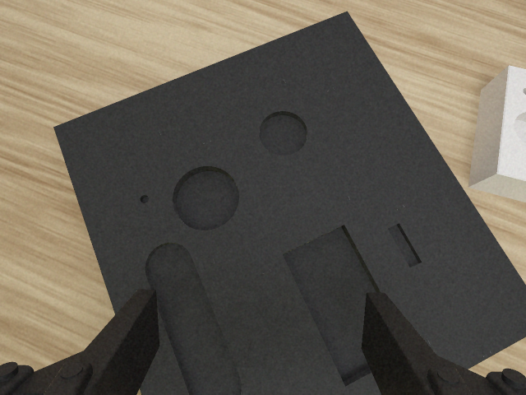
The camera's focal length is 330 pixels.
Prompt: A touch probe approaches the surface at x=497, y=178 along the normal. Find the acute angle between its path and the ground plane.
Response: about 0 degrees

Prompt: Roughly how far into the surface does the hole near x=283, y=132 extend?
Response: about 0.5 centimeters

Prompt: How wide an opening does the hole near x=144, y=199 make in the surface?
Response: about 0.4 centimeters

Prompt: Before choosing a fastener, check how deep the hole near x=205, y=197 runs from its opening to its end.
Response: about 0.8 centimeters

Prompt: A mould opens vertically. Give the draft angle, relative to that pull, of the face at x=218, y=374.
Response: about 90 degrees

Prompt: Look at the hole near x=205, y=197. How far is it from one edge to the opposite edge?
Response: about 3.4 centimeters

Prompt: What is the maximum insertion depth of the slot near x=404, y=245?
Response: about 0.3 centimeters

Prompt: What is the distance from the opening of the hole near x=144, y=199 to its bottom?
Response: about 0.3 centimeters

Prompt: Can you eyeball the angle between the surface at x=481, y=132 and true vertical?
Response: about 0 degrees

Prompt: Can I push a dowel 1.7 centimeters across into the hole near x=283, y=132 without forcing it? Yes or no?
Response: yes

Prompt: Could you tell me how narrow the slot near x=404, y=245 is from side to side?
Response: about 0.7 centimeters

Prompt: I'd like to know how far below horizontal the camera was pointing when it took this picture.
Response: about 75 degrees

